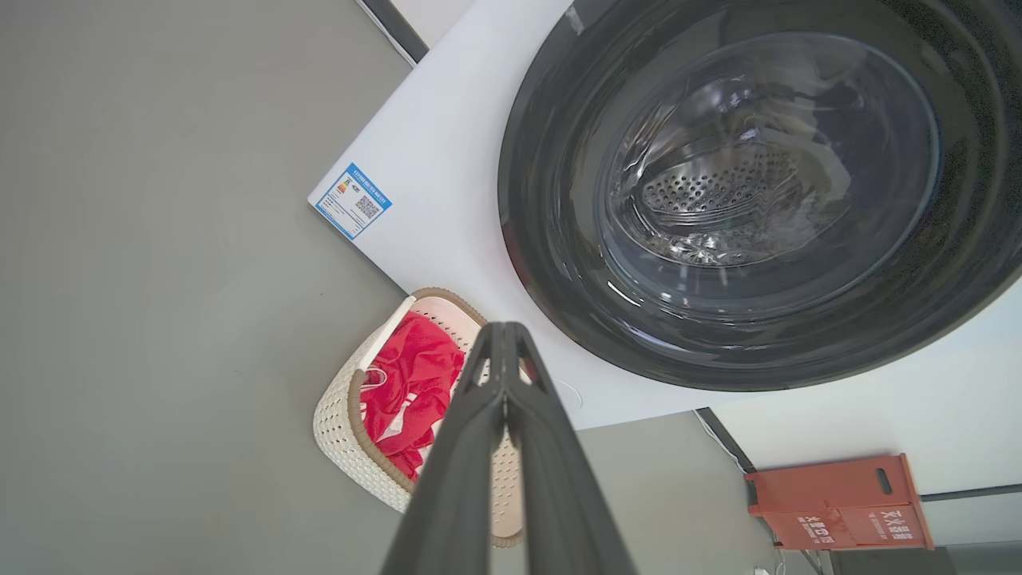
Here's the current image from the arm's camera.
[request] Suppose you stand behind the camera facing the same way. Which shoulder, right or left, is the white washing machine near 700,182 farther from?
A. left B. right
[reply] A. left
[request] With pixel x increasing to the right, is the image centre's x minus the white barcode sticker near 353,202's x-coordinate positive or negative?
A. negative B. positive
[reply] B. positive
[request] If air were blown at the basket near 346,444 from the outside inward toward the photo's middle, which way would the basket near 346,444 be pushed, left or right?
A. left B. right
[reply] B. right
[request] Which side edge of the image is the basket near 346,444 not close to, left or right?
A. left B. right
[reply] B. right
